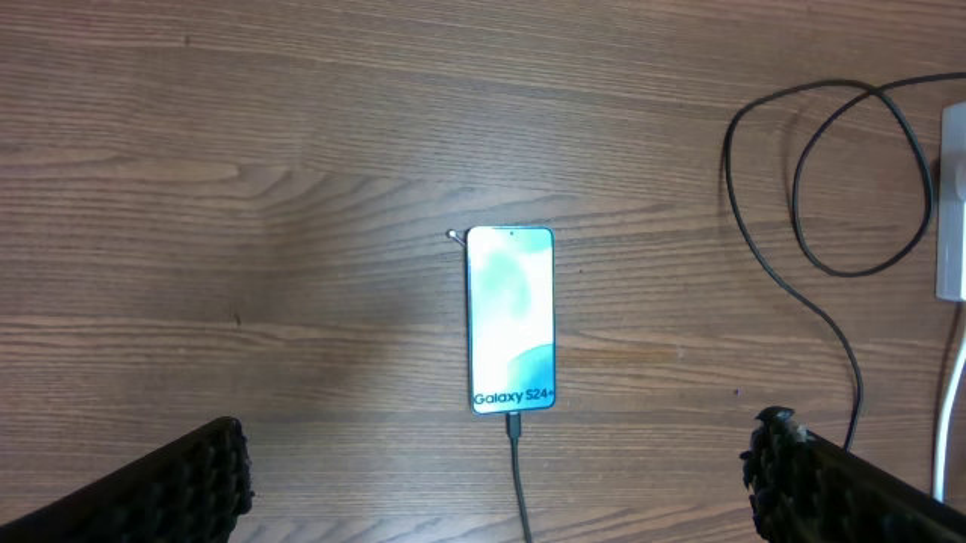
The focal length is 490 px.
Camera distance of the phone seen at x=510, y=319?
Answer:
0.415 metres.
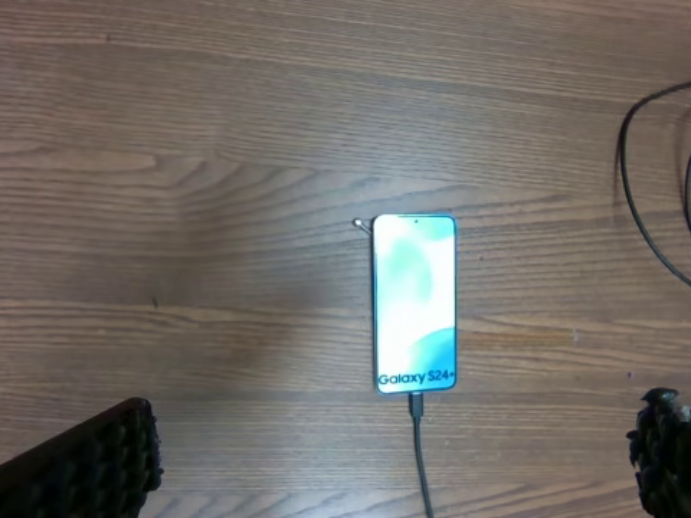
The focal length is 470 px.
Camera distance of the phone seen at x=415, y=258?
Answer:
0.413 metres.
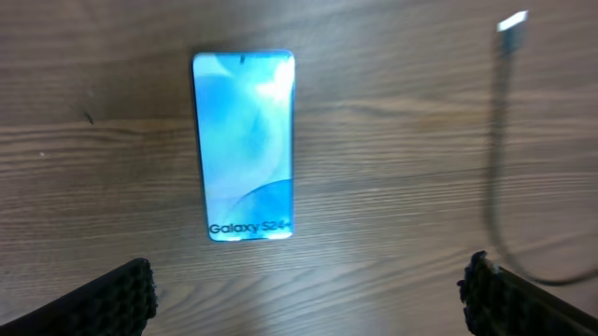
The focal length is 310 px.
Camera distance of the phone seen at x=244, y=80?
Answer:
0.225 metres.
